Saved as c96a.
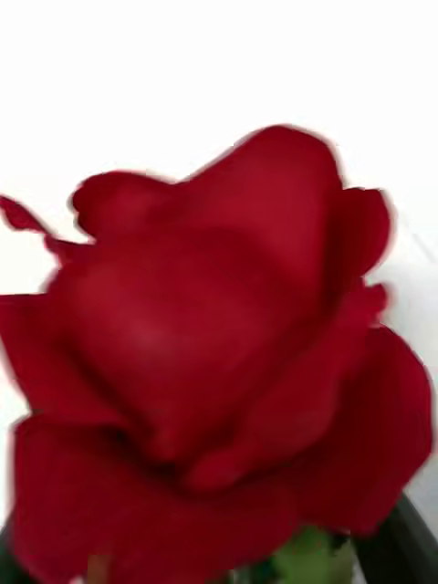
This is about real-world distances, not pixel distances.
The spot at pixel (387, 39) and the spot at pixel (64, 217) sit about 14 cm from each other.
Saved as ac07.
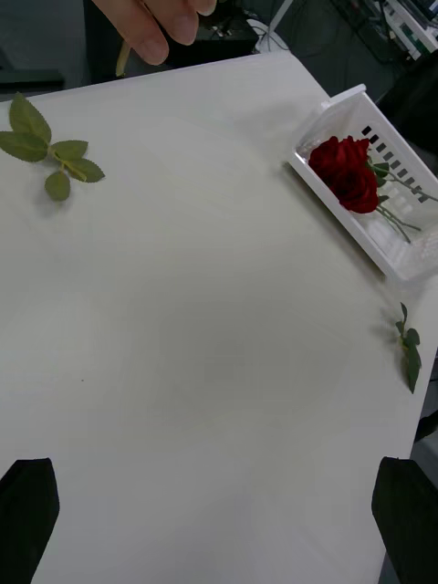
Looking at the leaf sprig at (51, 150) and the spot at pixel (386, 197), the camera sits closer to the leaf sprig at (51, 150).
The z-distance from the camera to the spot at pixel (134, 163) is 49 cm.
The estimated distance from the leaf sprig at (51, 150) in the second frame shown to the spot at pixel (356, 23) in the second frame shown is 448 cm.
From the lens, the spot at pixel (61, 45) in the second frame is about 169 cm away.
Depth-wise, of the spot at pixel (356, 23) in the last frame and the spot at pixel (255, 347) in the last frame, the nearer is the spot at pixel (255, 347) in the last frame.
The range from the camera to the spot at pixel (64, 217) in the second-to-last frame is 13 cm.
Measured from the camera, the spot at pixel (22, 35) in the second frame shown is 158 cm away.
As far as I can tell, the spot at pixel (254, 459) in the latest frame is 40 cm from the camera.
